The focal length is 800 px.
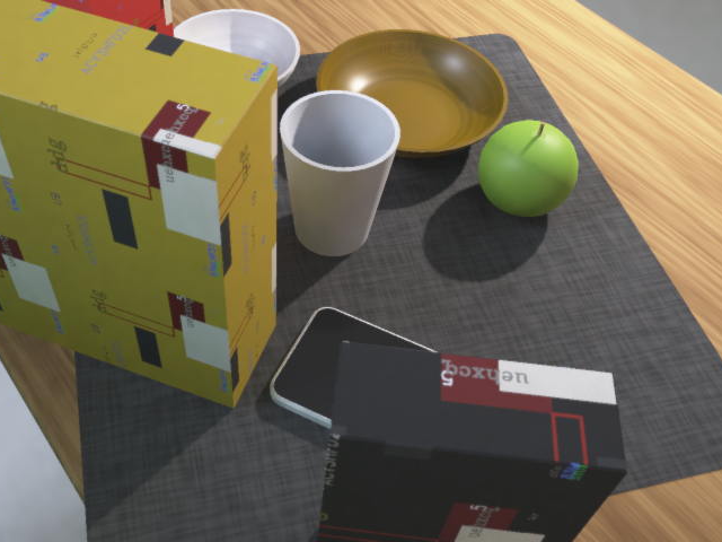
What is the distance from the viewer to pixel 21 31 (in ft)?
1.11

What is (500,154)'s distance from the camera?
52.7cm

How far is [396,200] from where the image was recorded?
22.17 inches

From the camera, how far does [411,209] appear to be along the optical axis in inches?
22.00

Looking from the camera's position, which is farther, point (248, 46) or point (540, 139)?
point (248, 46)

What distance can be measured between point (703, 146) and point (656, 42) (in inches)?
71.83

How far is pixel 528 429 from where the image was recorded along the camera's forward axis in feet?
0.87

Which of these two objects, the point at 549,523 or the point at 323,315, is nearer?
the point at 549,523

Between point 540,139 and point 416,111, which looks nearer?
point 540,139

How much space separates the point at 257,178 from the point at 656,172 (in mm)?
359

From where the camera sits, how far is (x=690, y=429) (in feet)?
1.54

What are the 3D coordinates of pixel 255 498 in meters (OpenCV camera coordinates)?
(-0.055, 0.119, 0.419)

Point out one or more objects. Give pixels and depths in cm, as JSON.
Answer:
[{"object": "cup", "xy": [336, 141], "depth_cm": 51.9}, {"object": "bowl", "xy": [421, 87], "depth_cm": 63.7}, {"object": "box", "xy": [102, 182], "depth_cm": 33.5}]

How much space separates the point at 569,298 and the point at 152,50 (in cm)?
30.8

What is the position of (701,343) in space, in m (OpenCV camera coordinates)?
(0.210, 0.045, 0.508)

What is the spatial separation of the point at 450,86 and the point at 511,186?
0.14 meters

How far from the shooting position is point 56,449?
1.401 feet

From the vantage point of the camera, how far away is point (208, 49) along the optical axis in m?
0.34
